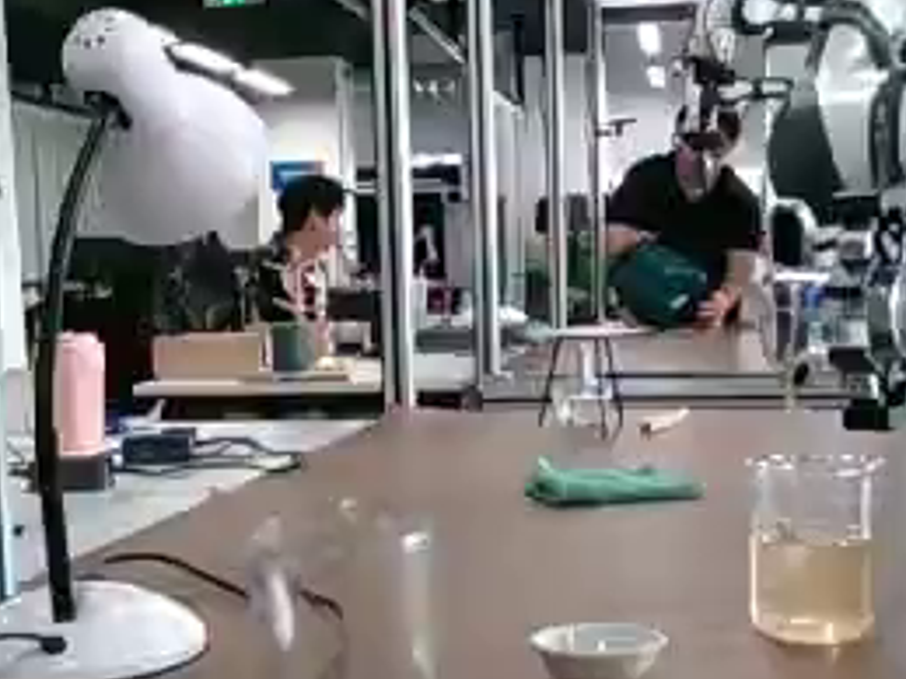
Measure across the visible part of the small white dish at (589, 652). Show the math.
True span: about 5.5 cm
Edges: (543, 658), (655, 658)
Apparent span = 655 - 543 = 112 px
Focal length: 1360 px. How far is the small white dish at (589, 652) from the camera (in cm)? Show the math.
Distance = focal length * true span / apparent span = 1360 * 5.5 / 112 = 66.8 cm
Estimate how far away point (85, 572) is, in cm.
98.3
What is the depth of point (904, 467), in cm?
137.8
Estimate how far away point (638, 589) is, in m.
0.890
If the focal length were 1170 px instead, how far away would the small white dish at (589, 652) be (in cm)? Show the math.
Distance = focal length * true span / apparent span = 1170 * 5.5 / 112 = 57.5 cm
